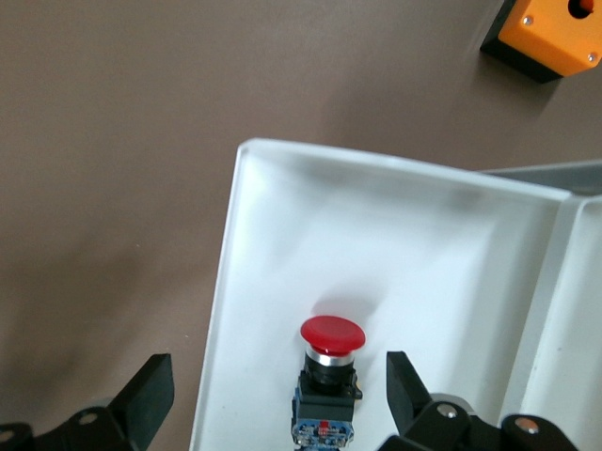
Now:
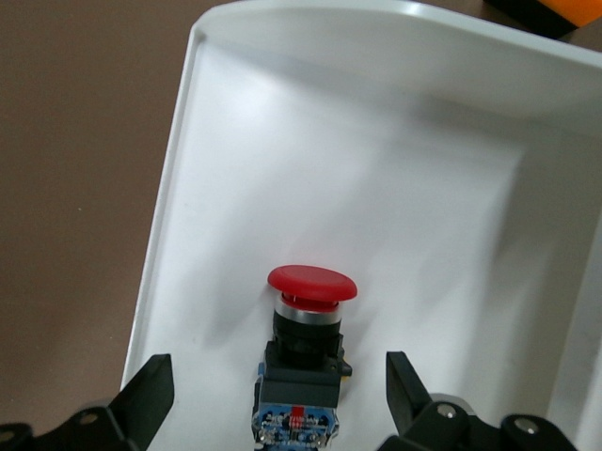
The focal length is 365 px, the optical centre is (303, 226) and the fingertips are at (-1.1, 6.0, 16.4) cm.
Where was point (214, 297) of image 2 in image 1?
[260, 338]
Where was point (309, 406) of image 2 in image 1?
[332, 420]
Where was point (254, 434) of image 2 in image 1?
[293, 439]
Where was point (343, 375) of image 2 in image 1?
[356, 399]
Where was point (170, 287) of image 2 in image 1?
[229, 333]
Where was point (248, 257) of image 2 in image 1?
[285, 310]
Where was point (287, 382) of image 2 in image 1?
[316, 404]
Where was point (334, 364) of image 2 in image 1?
[349, 390]
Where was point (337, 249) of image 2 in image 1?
[350, 302]
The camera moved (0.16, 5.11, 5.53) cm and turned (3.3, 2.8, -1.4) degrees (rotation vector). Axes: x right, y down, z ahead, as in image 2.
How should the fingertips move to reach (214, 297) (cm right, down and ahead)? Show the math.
In image 1: (260, 338)
Lens distortion: small
Without the rotation = (260, 338) rotated by (-3.3, -2.8, 1.4) degrees = (238, 361)
Shift in y = 361 - 297 = 64 px
Pixels from centre = 361 - 226 = 135 px
Depth = (focal length × move down - pixels from centre × move ahead) / shift = (365 × 5.11 - 135 × 5.53) / 64 = (1865.15 - 746.55) / 64 = 1118.6 / 64 = 17.5 cm
Right of the camera = (x - centre x) × depth / focal length = (214 - 303) × 17.5 / 365 = -4.3 cm
Down from the camera = (y - centre y) × depth / focal length = (297 - 226) × 17.5 / 365 = 3.4 cm
Offset = (right, down, depth) - fingertips = (-4.3, 3.4, 17.5) - (-1.1, 6.0, 16.4) = (-3.2, -2.6, 1.1) cm
Would the fingertips close on that exact spot? no
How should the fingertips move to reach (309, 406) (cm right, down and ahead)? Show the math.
In image 1: (332, 420)
Lens distortion: small
Without the rotation = (332, 420) rotated by (-3.3, -2.8, 1.4) degrees = (310, 448)
Shift in y = 448 - 406 = 42 px
Pixels from centre = 448 - 226 = 222 px
Depth = (focal length × move down - pixels from centre × move ahead) / shift = (365 × 5.11 - 222 × 5.53) / 42 = (1865.15 - 1227.66) / 42 = 637.49 / 42 = 15.2 cm
Right of the camera = (x - centre x) × depth / focal length = (309 - 303) × 15.2 / 365 = 0.2 cm
Down from the camera = (y - centre y) × depth / focal length = (406 - 226) × 15.2 / 365 = 7.5 cm
Offset = (right, down, depth) - fingertips = (0.2, 7.5, 15.2) - (-1.1, 6.0, 16.4) = (1.3, 1.5, -1.2) cm
Would the fingertips close on that exact spot? maybe
